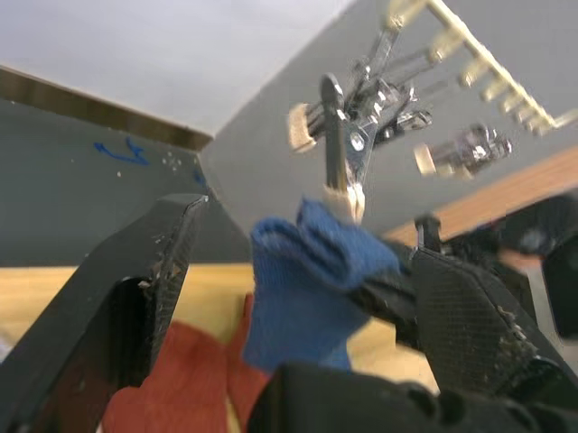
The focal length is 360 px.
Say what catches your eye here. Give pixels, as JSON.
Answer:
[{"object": "blue sock", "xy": [307, 280]}]

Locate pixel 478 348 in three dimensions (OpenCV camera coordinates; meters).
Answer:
(0.038, 0.027, 0.070)

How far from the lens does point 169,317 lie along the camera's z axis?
75 millimetres

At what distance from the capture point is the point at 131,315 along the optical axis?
0.06 m

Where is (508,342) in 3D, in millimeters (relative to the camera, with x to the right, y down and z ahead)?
(40, 23, 64)

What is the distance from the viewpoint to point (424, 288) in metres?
0.10

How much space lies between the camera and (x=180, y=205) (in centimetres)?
8.3

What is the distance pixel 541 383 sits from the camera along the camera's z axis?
62 millimetres

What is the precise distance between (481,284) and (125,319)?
71 mm

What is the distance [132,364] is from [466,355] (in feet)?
0.22

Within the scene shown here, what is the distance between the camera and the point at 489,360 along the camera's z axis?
68mm

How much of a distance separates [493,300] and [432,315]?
0.79 inches

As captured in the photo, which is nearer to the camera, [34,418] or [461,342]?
[34,418]

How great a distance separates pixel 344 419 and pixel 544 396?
47mm

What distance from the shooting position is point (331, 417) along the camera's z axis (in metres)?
0.04

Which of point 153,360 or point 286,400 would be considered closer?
point 286,400

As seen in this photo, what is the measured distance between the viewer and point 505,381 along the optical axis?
0.07 metres
